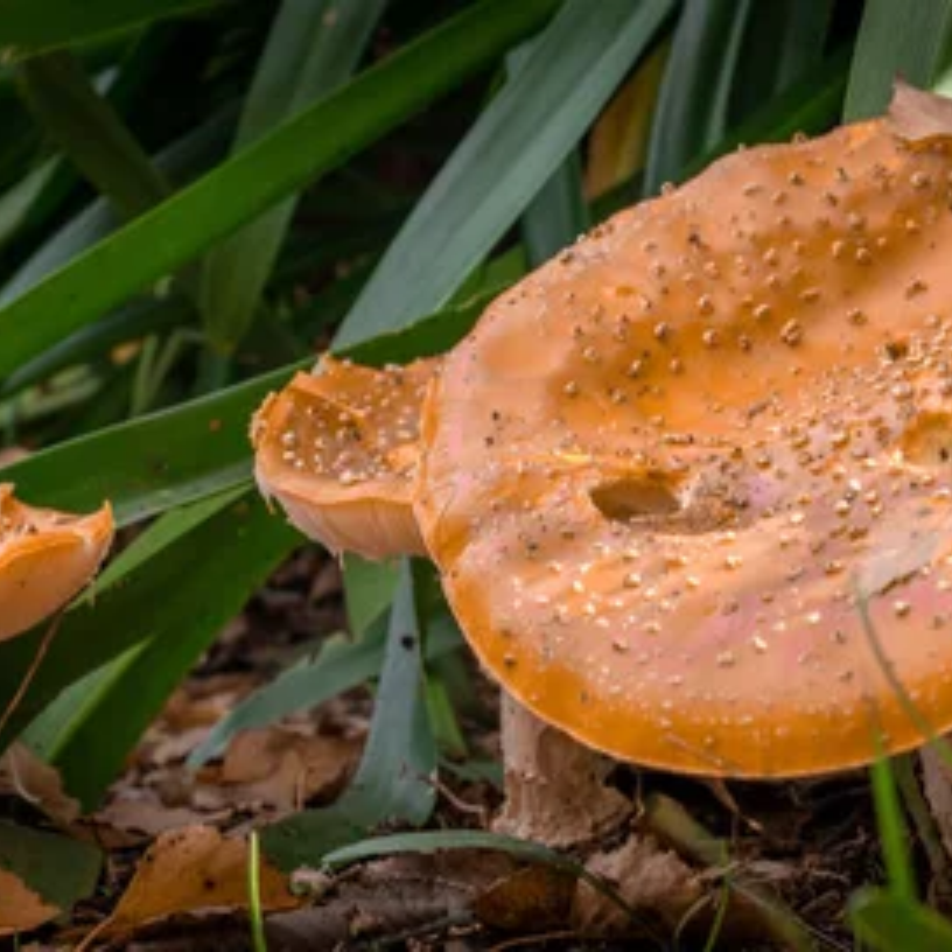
What's the length of the vector from the large orange mushroom at [922, 418] to the fallen leaf at [194, 880]? A rough figure will do.
14 cm.

camera to the fallen leaf at [194, 880] distance pls
A rough figure will do.
46 cm.

Of the spot at pixel [579, 593] and the spot at pixel [113, 677], which sits deeper in the scene?
The spot at pixel [113, 677].

